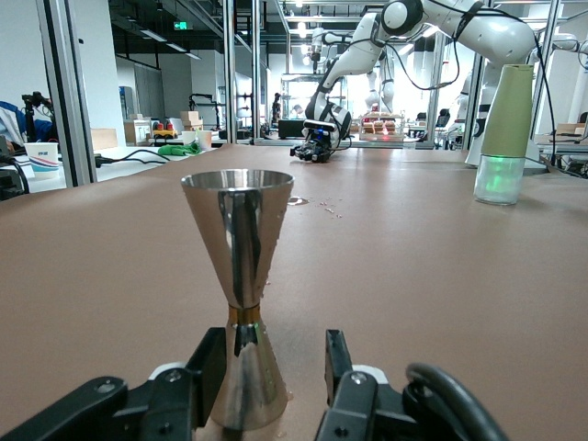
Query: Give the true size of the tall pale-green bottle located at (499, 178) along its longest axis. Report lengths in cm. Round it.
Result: I make the tall pale-green bottle located at (499, 178) about 23 centimetres.
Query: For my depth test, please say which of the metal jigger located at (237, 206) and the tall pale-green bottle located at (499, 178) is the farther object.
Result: The tall pale-green bottle is further.
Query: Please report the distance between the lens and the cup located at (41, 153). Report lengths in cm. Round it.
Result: Close to 88 centimetres.
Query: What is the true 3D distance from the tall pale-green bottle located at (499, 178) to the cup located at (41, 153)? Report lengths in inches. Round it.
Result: About 40 inches.
